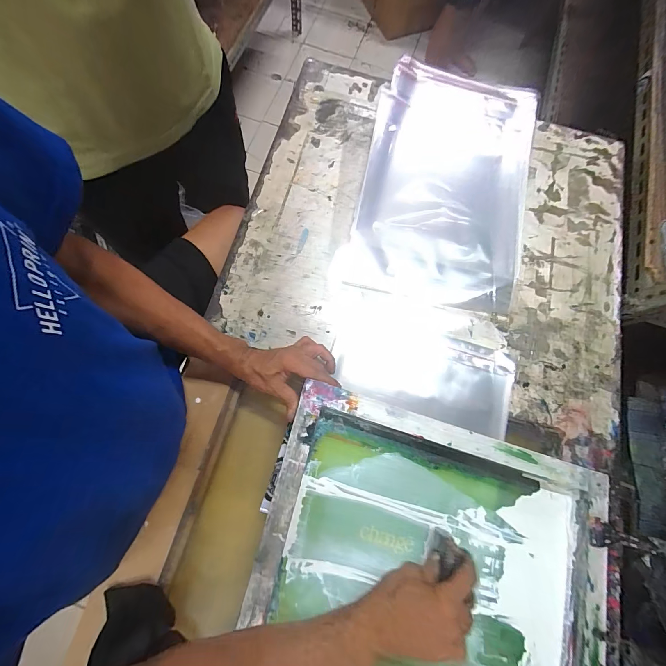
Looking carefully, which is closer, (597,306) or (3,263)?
(3,263)

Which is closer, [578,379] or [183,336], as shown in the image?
[183,336]

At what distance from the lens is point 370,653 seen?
31.0cm

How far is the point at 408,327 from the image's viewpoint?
0.549m

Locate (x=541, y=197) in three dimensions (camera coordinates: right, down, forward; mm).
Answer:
(415, -270, 635)

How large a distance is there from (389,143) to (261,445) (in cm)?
62.4

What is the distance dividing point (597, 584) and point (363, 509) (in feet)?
1.047

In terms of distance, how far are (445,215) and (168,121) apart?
1.712 feet

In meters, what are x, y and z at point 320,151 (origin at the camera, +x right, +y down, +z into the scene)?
(-0.024, -0.359, 0.634)

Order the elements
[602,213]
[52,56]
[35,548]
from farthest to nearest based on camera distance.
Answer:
1. [602,213]
2. [52,56]
3. [35,548]

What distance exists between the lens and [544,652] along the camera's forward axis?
42.9 centimetres

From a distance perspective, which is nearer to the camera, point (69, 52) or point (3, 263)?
point (3, 263)

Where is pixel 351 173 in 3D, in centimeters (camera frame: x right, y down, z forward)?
(3.6, -31.1, 62.3)

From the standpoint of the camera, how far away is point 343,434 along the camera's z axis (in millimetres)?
472

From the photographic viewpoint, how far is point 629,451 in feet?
2.224

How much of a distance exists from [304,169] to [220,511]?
61.6 cm

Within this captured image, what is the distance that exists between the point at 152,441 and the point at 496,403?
49.3cm

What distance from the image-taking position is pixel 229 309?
538 millimetres

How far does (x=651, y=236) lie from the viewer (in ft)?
1.903

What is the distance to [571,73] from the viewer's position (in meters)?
1.152

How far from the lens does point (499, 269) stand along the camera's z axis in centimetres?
57.4

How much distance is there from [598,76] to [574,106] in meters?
0.092

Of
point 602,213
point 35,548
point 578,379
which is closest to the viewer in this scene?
point 35,548
